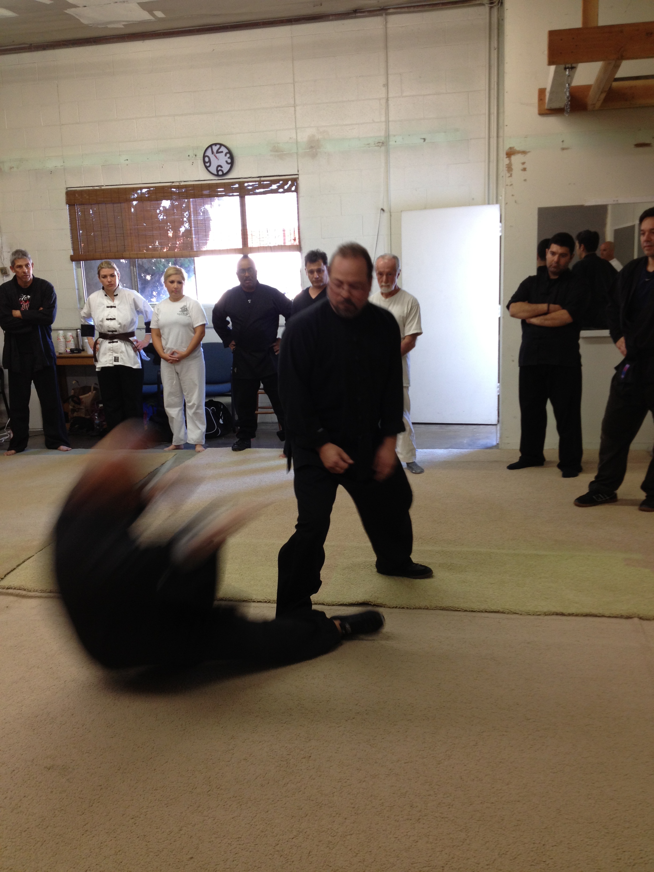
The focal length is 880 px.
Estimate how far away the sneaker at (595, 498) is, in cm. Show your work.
Opposite edges: (573, 502), (617, 496)
Physical size across the line of sight ≈ 28.8 cm
Apparent size = √((617 - 573)² + (502 - 496)²) = 44 px
Distance = focal length · physical size / apparent size = 880 · 28.8 / 44 = 576.0 cm
